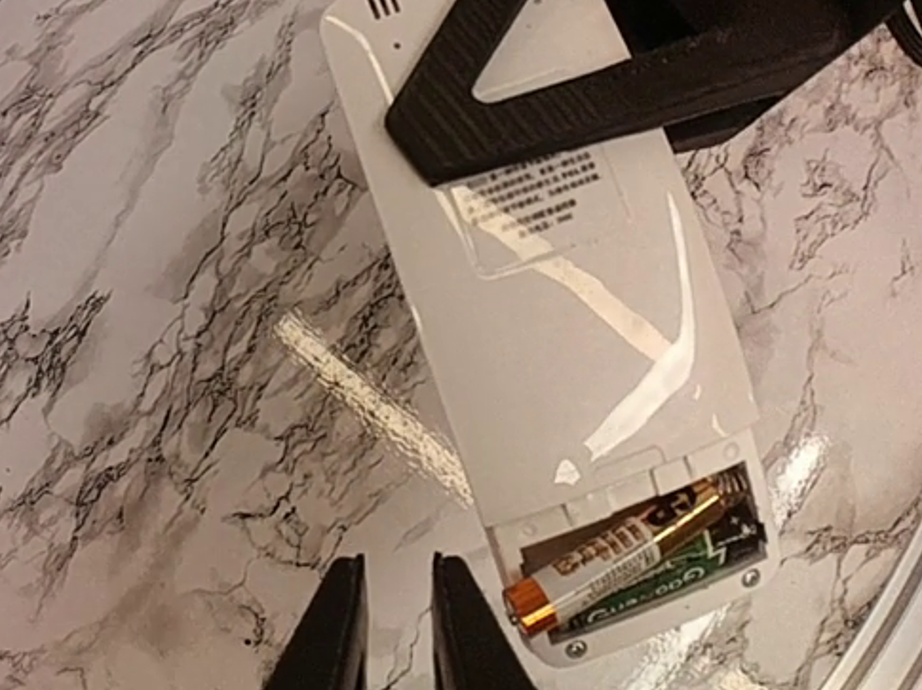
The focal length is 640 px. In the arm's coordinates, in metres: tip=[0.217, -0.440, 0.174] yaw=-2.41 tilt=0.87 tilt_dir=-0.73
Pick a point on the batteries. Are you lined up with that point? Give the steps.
Batteries: pixel (639, 557)
Going straight down, the gripper lands at: (454, 554)
Offset right in the image ≈ 0.041 m
Offset up in the image ≈ 0.001 m
Image right, in the arm's axes = (cos(yaw), sin(yaw)) = (cos(-2.41), sin(-2.41)) = (-0.744, -0.668)
Image up, in the arm's axes = (-sin(yaw), cos(yaw)) = (0.668, -0.744)
Move = offset right × image right + offset up × image up = 0.041 × (-0.744, -0.668) + 0.001 × (0.668, -0.744) = (-0.030, -0.028) m
Target = tip + move = (0.217, -0.440) + (-0.030, -0.028) = (0.187, -0.468) m
Distance to move = √((-0.030)² + (-0.028)²) = 0.041 m
Lined up (within 0.02 m)? 0.041 ≥ 0.02, so no
